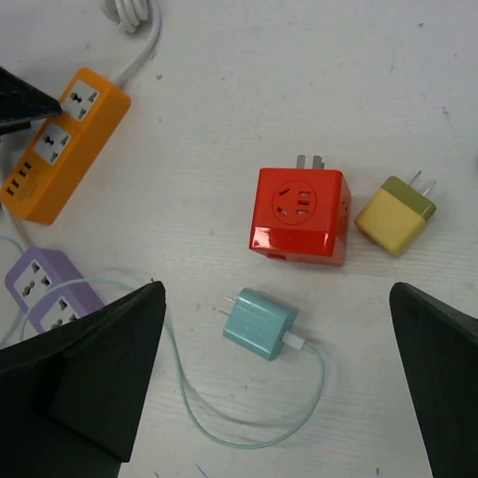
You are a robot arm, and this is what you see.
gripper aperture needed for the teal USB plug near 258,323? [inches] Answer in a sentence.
The teal USB plug near 258,323 has a width of 1.8 in.
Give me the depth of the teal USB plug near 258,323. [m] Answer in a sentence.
In this image, the depth of the teal USB plug near 258,323 is roughly 0.290 m.
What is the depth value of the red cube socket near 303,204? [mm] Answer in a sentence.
The camera is separated from the red cube socket near 303,204 by 264 mm.
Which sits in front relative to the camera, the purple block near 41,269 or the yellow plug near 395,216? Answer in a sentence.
Of the purple block near 41,269 and the yellow plug near 395,216, the one in front from the camera's view is the yellow plug.
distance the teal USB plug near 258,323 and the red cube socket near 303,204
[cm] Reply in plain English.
Straight-line distance, the teal USB plug near 258,323 to the red cube socket near 303,204: 9.4 cm.
